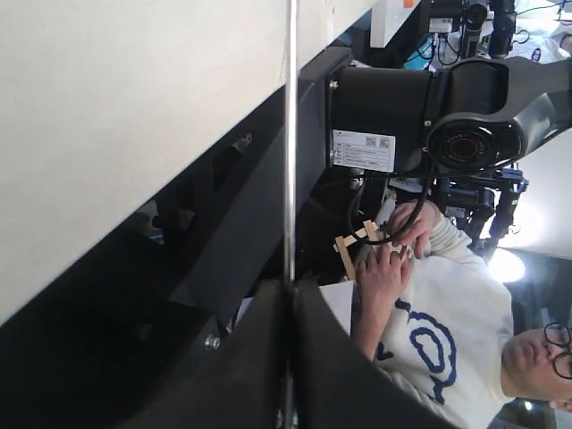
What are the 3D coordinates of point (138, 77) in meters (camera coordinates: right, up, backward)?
(-0.066, 0.053, -0.201)

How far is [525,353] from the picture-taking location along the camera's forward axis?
897 mm

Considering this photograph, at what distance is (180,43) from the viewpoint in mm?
226

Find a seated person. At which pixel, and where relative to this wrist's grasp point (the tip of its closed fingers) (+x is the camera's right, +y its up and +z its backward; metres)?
(429, 332), offset (0.328, -0.281, -0.889)

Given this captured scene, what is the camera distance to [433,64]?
1.430 m

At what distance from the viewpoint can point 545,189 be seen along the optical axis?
2.355 m

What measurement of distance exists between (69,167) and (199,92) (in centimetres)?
9.8

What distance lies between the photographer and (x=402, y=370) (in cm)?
95.6

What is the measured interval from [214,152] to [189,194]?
34mm

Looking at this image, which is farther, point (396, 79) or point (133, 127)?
point (396, 79)

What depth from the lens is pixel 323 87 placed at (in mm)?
393

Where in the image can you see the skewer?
[290, 134]

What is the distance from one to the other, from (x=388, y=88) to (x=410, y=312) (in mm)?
792

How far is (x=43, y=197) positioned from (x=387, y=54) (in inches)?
55.85

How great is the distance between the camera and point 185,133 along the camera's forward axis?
24.0 cm

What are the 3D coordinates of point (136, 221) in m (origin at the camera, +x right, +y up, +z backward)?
(-0.072, -0.013, -0.214)

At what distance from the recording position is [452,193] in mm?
1451

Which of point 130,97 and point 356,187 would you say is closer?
point 130,97
